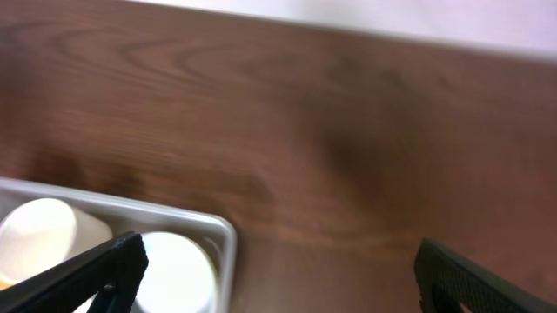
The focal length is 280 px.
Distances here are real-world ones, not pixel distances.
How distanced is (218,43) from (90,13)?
22.6 cm

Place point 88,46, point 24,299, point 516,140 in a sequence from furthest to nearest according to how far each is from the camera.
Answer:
1. point 88,46
2. point 516,140
3. point 24,299

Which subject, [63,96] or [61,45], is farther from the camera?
[61,45]

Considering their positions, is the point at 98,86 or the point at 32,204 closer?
the point at 32,204

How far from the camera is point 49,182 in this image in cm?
37.3

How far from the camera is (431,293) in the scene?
85mm

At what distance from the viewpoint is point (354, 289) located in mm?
336

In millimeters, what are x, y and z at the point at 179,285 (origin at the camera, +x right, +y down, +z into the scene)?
(-99, 134, 289)

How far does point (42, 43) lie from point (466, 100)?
0.667 m

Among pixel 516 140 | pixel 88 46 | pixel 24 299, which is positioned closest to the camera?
pixel 24 299

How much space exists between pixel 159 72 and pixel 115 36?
105 mm

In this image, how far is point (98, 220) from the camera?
32.7 cm

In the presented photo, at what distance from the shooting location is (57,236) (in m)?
0.265

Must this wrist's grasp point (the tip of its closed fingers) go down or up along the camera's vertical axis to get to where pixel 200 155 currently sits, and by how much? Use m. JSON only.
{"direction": "up", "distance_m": 0.035}

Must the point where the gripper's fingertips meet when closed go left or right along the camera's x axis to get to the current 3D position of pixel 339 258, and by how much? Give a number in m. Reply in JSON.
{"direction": "right", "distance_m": 0.079}

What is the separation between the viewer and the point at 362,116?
41.2cm

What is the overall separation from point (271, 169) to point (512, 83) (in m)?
0.398

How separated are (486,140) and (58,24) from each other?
68.7cm

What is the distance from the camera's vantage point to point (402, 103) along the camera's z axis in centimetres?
42.0

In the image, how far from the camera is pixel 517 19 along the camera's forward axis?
14.93 inches

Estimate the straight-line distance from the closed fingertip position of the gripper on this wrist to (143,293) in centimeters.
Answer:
27.0

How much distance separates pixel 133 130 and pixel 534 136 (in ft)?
1.895

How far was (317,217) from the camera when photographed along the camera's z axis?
36.4 cm

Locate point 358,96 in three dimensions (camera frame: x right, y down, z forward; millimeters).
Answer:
(123, -87, 422)

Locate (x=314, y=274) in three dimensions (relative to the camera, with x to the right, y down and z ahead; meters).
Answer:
(0.047, 0.144, 0.341)

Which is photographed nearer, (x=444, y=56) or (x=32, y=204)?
(x=32, y=204)

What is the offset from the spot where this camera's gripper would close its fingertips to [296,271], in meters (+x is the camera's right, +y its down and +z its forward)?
(0.025, 0.106, 0.247)
